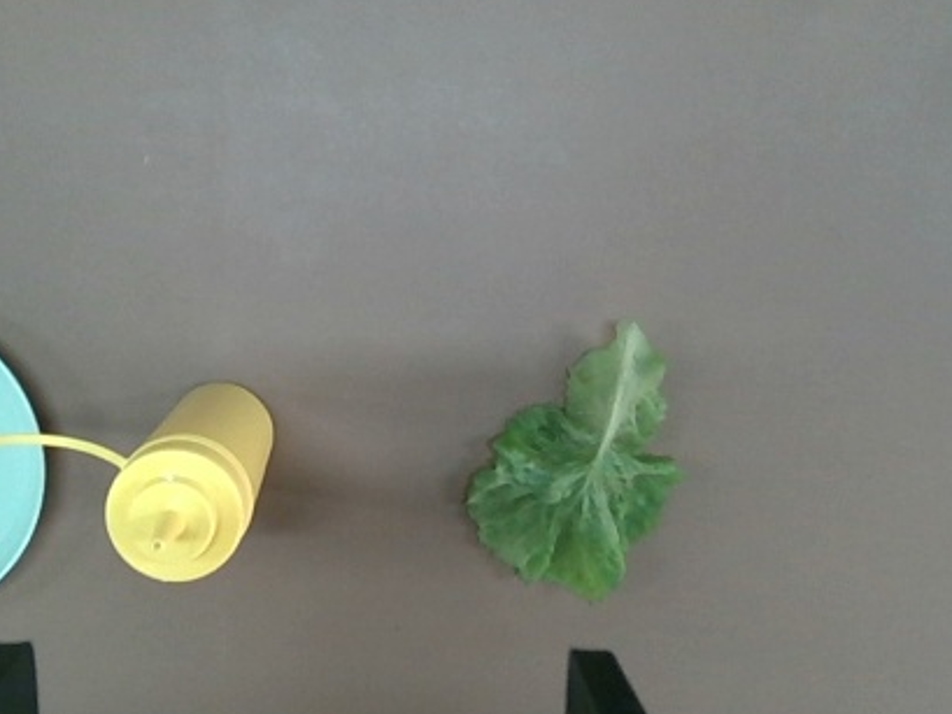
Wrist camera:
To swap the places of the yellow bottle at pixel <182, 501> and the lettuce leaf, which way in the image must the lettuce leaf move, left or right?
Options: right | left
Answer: left
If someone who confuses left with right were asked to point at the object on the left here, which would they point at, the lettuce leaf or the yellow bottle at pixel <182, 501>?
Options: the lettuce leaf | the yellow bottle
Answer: the lettuce leaf
